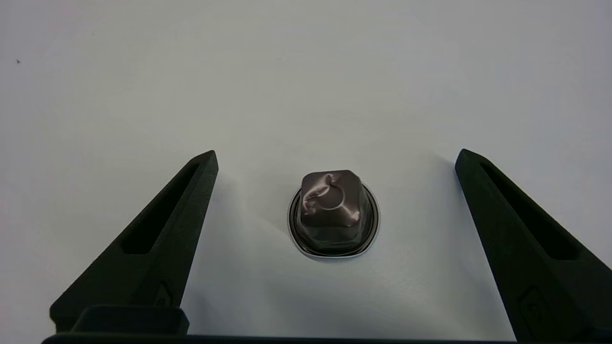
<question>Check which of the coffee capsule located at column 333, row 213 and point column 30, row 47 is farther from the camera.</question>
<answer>point column 30, row 47</answer>
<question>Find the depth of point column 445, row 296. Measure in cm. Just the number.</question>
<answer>10.9</answer>
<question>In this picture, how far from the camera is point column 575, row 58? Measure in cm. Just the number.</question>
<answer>15.1</answer>
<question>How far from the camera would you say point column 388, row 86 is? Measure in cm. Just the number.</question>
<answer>15.2</answer>
